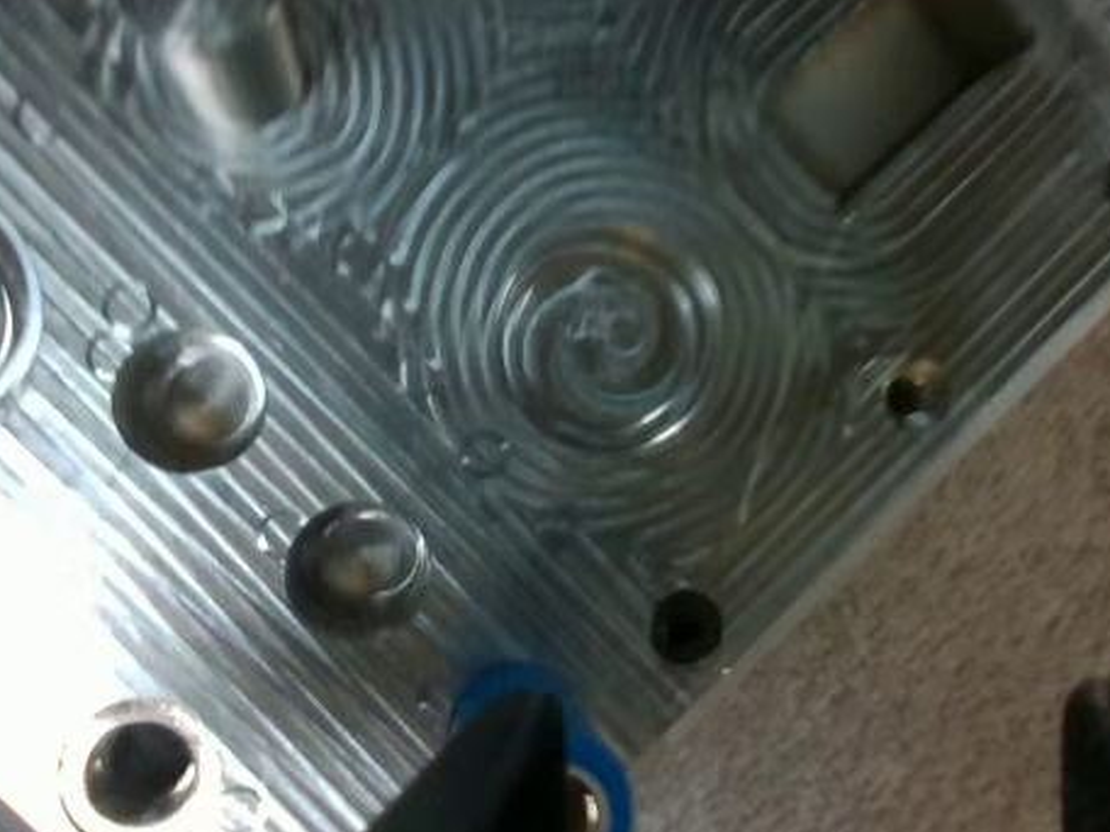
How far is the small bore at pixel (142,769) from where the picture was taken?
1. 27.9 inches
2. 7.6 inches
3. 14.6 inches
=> 2. 7.6 inches
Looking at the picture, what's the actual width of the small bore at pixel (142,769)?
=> 0.5 inches.
